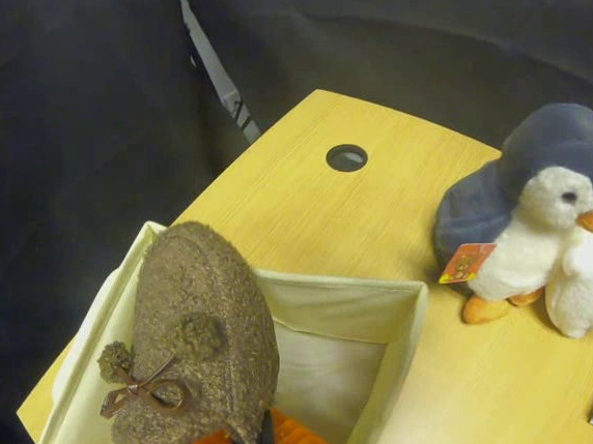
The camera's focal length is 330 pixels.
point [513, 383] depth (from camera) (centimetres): 23.2
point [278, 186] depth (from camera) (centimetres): 43.0
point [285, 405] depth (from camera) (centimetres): 25.8
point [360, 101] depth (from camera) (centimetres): 53.7
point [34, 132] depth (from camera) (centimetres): 44.1
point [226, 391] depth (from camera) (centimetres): 10.1
